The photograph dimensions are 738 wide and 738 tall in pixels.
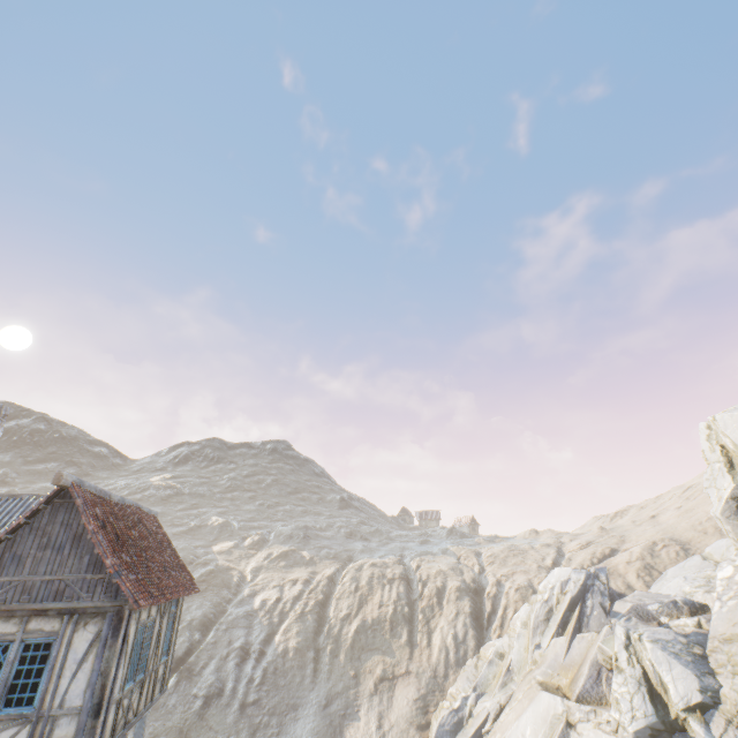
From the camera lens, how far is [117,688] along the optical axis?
9.01m

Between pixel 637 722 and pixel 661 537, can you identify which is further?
pixel 661 537

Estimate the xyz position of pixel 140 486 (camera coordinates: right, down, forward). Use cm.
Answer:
(-4947, 2530, 7975)

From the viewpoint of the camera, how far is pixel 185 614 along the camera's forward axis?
122 feet

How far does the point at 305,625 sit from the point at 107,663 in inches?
1300

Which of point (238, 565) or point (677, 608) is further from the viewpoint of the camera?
point (238, 565)

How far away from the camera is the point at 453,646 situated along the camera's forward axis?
3216cm

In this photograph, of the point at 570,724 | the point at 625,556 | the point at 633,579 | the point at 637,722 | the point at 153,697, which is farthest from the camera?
the point at 625,556

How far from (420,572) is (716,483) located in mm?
33434

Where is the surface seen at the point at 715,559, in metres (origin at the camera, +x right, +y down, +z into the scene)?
(26.43, 14.55, 28.14)

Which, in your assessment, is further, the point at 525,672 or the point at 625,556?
the point at 625,556

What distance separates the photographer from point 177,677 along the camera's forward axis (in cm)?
2870

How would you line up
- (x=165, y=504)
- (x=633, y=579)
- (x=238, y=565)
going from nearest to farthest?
(x=633, y=579) < (x=238, y=565) < (x=165, y=504)

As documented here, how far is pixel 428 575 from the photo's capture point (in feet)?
147

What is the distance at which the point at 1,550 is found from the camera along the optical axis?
9.16 metres

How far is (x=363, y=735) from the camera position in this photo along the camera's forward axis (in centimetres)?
2542

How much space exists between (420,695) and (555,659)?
11.1 meters

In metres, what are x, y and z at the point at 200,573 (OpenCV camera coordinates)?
(-20.69, 25.06, 45.19)

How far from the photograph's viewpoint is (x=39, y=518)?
31.6ft

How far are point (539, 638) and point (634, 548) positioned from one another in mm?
22624

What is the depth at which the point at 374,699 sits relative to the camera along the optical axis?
92.6 feet

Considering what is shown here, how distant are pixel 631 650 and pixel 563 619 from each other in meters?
6.38

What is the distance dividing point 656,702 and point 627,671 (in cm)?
155
